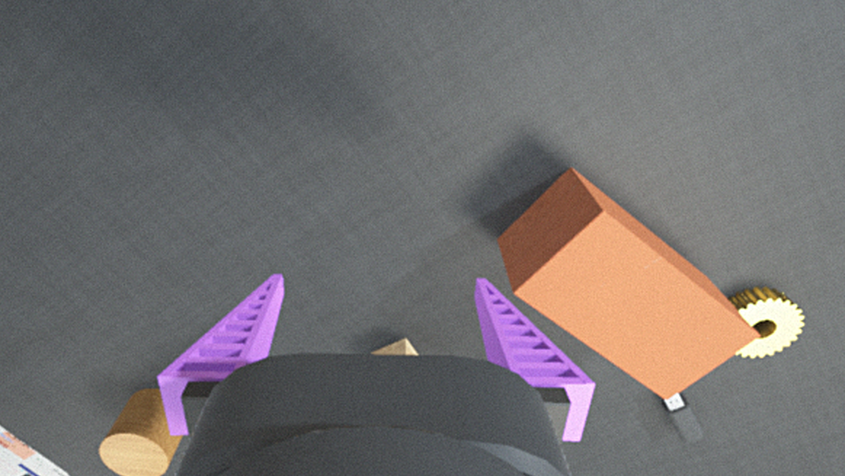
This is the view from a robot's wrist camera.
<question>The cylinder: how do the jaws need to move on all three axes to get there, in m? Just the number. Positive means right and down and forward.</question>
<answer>-0.14, +0.14, +0.05</answer>
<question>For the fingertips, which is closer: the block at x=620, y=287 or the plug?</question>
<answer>block</answer>
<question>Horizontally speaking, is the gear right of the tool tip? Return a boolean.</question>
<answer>true</answer>
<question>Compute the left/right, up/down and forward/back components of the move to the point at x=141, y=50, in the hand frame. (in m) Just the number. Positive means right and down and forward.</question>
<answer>-0.11, -0.07, +0.08</answer>
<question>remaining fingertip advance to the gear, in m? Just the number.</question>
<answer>0.06</answer>
